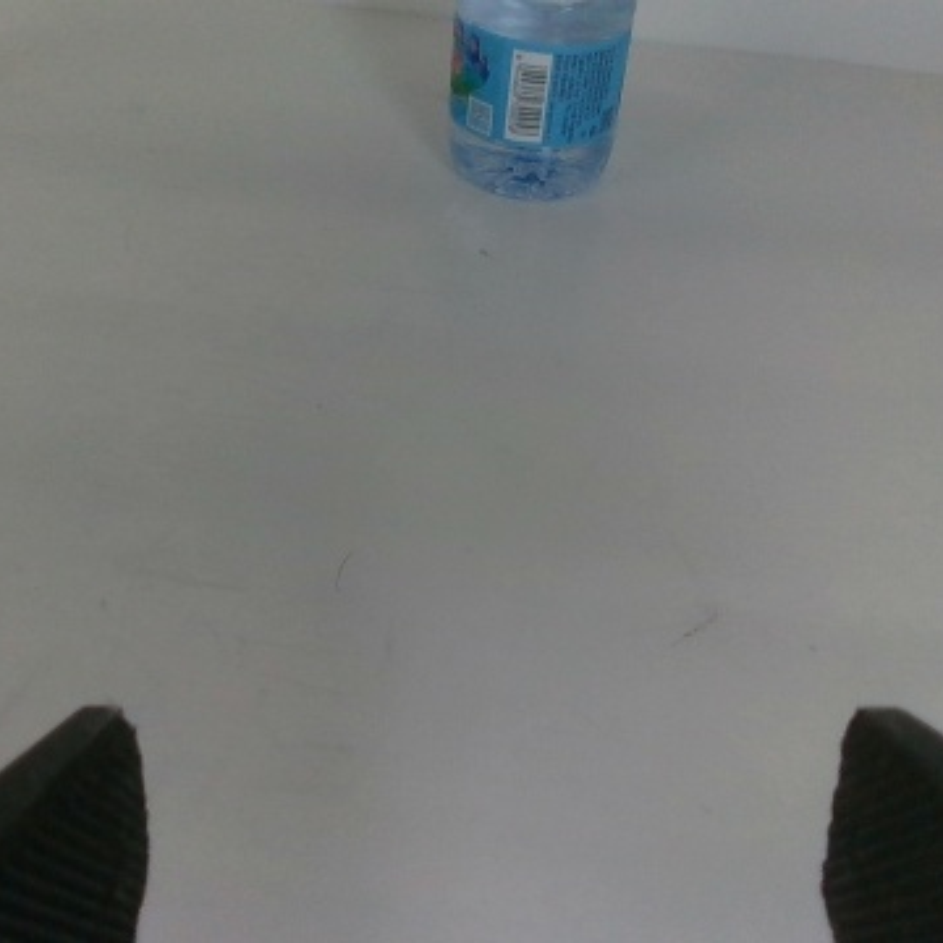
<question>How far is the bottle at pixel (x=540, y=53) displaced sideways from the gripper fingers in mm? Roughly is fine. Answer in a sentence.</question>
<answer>To be in line with the bottle at pixel (x=540, y=53), the fingertips should slide 31 mm to the right.</answer>
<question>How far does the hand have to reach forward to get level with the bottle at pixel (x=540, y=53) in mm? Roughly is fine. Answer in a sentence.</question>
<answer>The forward offset of the bottle at pixel (x=540, y=53) from the gripper's fingertips along the gripper's axis is 360 mm.</answer>
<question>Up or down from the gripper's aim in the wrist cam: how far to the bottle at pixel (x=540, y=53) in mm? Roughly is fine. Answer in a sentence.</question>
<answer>Relative to where the jaws point in the wrist view, the bottle at pixel (x=540, y=53) is 64 mm up.</answer>
